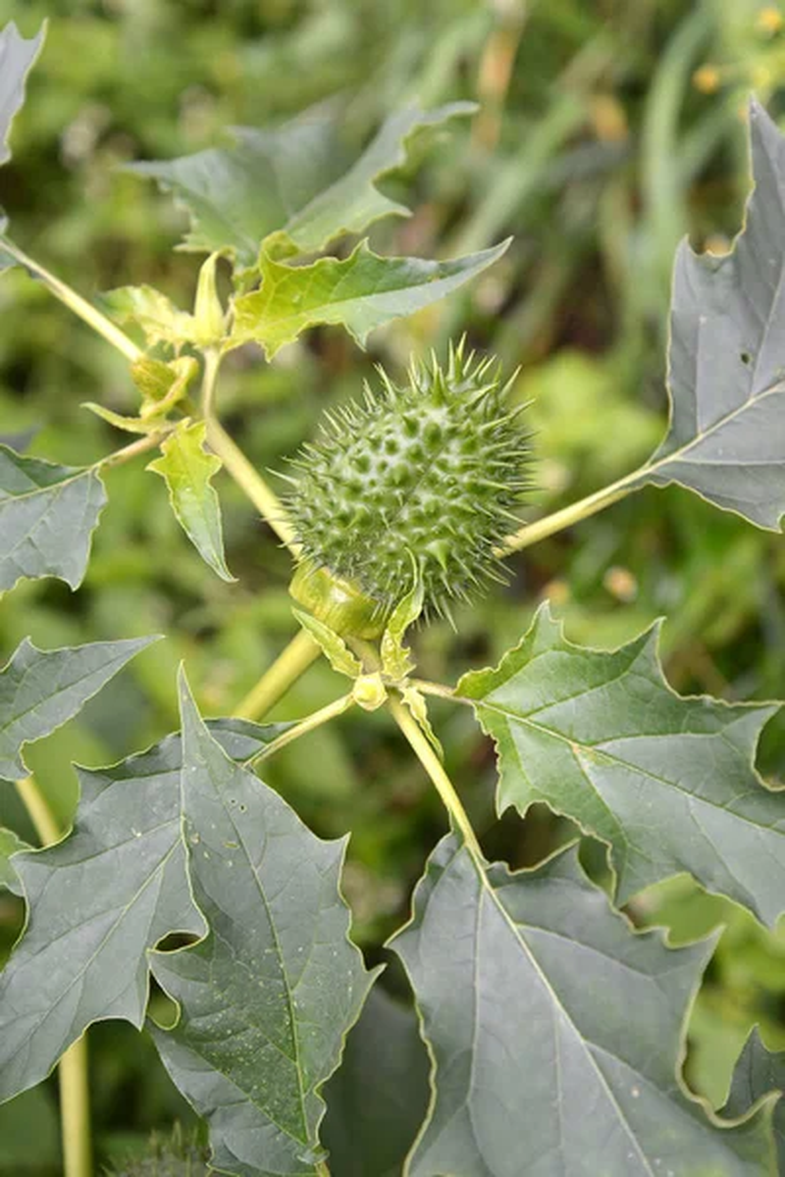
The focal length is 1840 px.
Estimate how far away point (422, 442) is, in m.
0.311
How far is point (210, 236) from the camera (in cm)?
35.2
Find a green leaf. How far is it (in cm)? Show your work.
Location: (291, 181)
Edge pixels: (185, 204), (471, 106)
Apparent size = sqrt((471 - 185)^2 + (204 - 106)^2) = 302 px
Actual size ≈ 6.0 cm
Depth = focal length * actual size / apparent size = 1840 * 6.0 / 302 = 36.6 cm
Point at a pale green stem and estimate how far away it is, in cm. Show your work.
Location: (436, 775)
Edge pixels: (393, 699), (481, 860)
Apparent size = sqrt((481 - 393)^2 + (860 - 699)^2) = 183 px
Actual size ≈ 3.0 cm
Depth = focal length * actual size / apparent size = 1840 * 3.0 / 183 = 30.2 cm
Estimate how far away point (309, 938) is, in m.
0.278
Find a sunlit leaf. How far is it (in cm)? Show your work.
Location: (346, 293)
Edge pixels: (236, 316), (503, 252)
Apparent size = sqrt((503 - 236)^2 + (316 - 252)^2) = 275 px
Actual size ≈ 4.6 cm
Depth = focal length * actual size / apparent size = 1840 * 4.6 / 275 = 30.8 cm
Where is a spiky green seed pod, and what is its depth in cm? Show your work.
Location: (415, 485)
Edge pixels: (334, 626), (499, 379)
Apparent size = sqrt((499 - 334)^2 + (626 - 379)^2) = 297 px
Actual size ≈ 5.1 cm
Depth = focal length * actual size / apparent size = 1840 * 5.1 / 297 = 31.6 cm
